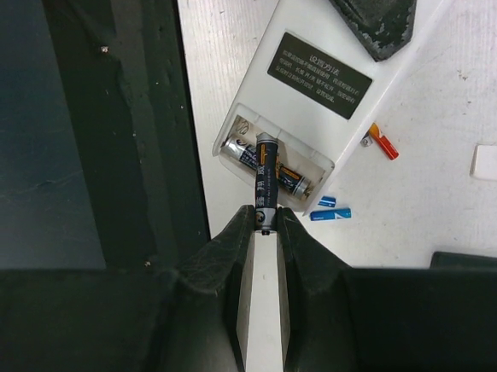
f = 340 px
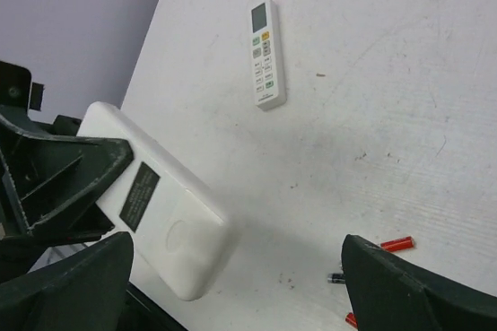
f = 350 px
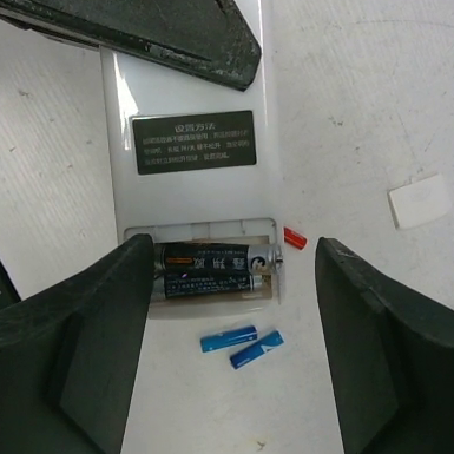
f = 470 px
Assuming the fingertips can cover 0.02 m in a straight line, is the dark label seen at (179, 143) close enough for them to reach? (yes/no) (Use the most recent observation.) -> no
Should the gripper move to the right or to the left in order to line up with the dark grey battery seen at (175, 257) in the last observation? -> left
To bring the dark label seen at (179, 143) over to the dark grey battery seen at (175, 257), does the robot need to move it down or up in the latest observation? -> down
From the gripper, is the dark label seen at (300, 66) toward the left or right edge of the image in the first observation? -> right
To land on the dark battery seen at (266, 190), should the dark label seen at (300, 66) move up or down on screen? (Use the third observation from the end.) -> down
